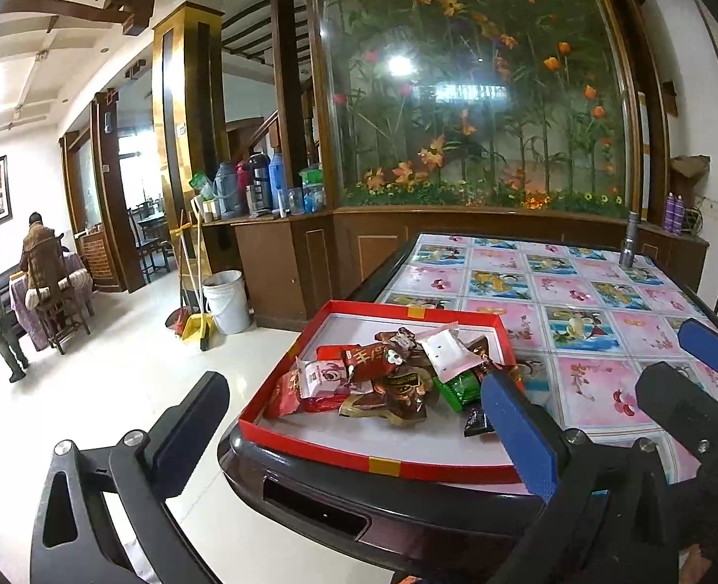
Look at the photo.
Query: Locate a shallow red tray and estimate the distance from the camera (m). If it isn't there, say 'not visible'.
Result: (316, 446), 0.2 m
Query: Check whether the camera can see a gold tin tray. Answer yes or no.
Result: no
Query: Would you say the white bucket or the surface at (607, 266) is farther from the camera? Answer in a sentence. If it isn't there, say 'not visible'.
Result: Between the white bucket and the surface at (607, 266), the greater distance from the camera belongs to the white bucket.
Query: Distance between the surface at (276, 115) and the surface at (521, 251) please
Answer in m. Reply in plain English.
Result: Straight-line distance, the surface at (276, 115) to the surface at (521, 251): 1.7 m.
